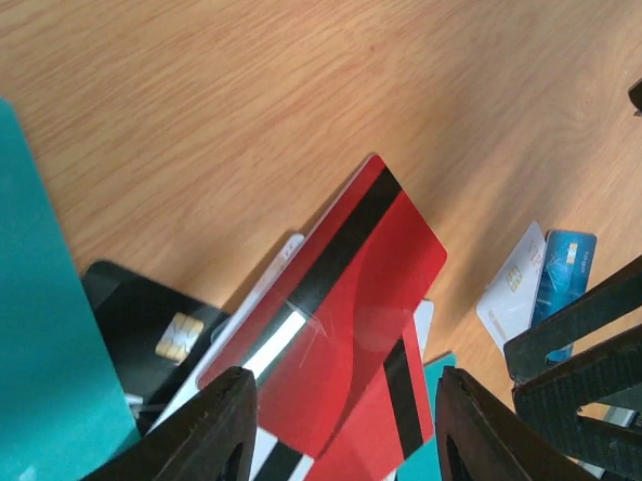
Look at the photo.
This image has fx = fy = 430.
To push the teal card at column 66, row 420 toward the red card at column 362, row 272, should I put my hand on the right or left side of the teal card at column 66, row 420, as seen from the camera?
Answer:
Left.
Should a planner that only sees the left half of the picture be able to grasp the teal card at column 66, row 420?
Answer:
Yes.
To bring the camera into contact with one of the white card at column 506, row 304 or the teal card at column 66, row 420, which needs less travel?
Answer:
The teal card.
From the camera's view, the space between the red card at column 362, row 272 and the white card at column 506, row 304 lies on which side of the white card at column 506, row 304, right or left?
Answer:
Left.
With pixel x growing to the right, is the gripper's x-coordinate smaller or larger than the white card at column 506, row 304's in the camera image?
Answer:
Smaller.
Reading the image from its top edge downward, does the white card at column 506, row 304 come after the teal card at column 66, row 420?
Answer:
No.
